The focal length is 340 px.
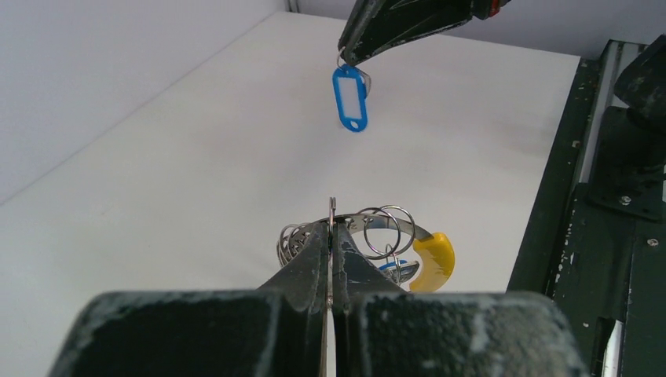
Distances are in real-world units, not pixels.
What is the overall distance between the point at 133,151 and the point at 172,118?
93mm

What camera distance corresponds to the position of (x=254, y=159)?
1.742ft

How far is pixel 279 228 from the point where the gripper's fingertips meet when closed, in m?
0.300

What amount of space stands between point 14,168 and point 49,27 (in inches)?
8.86

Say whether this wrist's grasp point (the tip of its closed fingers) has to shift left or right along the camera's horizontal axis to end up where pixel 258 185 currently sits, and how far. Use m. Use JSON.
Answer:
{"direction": "left", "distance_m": 0.110}

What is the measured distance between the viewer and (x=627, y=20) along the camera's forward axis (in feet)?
1.914

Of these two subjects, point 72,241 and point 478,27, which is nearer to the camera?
point 72,241

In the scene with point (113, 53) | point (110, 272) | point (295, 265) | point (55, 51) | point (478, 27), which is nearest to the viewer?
point (295, 265)

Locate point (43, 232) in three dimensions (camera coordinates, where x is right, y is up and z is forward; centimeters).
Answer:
(-42.4, -6.0, 48.6)

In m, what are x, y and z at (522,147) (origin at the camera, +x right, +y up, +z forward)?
(0.266, 0.062, 0.478)

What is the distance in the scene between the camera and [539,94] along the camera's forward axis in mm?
548

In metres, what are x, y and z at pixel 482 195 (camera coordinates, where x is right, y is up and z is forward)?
(0.188, -0.006, 0.434)

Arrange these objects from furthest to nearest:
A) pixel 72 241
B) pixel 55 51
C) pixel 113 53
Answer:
1. pixel 113 53
2. pixel 55 51
3. pixel 72 241

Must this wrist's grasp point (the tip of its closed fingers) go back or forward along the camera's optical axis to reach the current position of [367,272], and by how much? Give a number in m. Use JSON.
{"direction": "back", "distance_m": 0.059}

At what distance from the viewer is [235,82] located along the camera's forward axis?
683 mm

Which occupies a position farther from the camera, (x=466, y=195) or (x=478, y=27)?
(x=478, y=27)

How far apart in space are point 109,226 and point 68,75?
27.5 cm

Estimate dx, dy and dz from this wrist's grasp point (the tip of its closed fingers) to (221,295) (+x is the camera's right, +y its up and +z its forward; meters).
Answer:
(-0.009, 0.007, -0.116)

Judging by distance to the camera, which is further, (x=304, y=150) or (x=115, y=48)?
(x=115, y=48)

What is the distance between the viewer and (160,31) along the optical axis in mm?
650

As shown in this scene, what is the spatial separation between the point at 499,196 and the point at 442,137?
0.128 metres

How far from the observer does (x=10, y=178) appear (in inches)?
20.93

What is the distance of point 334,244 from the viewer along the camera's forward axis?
11.5 centimetres

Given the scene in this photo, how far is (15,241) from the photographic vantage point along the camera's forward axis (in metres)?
0.480

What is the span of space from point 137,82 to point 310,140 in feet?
1.242

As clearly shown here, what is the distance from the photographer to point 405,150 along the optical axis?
1.643 ft

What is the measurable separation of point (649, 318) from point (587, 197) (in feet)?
0.470
